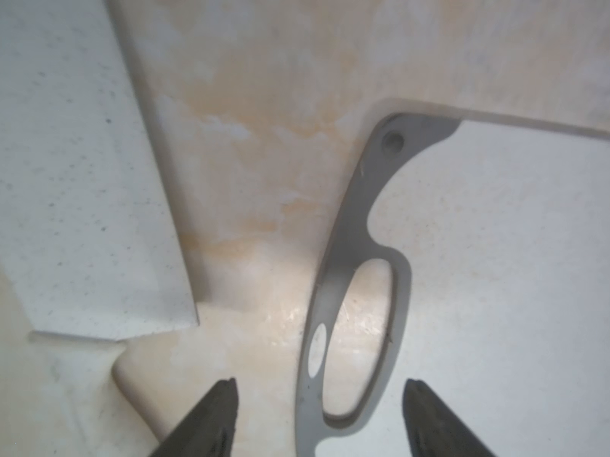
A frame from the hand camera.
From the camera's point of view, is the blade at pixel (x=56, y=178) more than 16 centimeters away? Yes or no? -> No.
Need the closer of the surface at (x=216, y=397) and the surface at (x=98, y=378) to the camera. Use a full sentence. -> Depth-wise, of the surface at (x=216, y=397) and the surface at (x=98, y=378), the nearer is the surface at (x=216, y=397).
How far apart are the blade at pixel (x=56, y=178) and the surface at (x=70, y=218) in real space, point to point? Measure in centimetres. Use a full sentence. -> The real-world distance between the blade at pixel (x=56, y=178) and the surface at (x=70, y=218) is approximately 1.4 centimeters.
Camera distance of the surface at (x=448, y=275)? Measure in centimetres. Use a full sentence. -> The distance between the lens and the surface at (x=448, y=275) is 11.0 centimeters.
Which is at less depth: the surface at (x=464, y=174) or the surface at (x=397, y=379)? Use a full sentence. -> Measured from the camera, the closer of the surface at (x=464, y=174) and the surface at (x=397, y=379) is the surface at (x=464, y=174).
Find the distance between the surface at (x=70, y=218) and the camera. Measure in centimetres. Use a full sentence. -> The z-distance from the camera to the surface at (x=70, y=218) is 9.6 centimeters.
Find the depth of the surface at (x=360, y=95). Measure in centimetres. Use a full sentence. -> Looking through the camera, the surface at (x=360, y=95) is about 8.8 centimeters away.
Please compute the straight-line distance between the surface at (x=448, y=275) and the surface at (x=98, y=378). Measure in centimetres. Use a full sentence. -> The vector from the surface at (x=448, y=275) to the surface at (x=98, y=378) has a length of 16.5 centimeters.
